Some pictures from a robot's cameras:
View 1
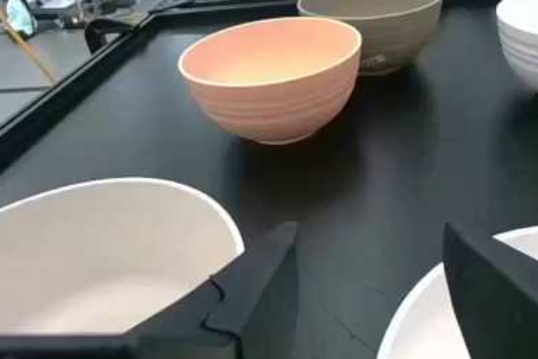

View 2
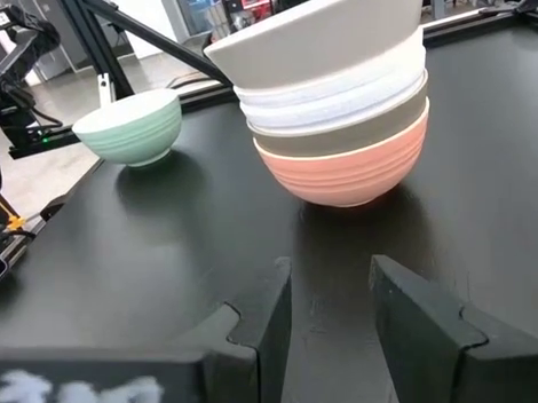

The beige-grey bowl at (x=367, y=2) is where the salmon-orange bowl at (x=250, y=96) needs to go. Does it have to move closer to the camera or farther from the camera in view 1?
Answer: farther
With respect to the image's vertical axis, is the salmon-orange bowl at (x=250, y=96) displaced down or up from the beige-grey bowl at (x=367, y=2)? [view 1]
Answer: down
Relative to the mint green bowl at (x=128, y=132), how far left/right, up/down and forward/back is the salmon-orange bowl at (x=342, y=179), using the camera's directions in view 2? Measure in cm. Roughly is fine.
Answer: right by 24 centimeters / down by 8 centimeters / back by 20 centimeters
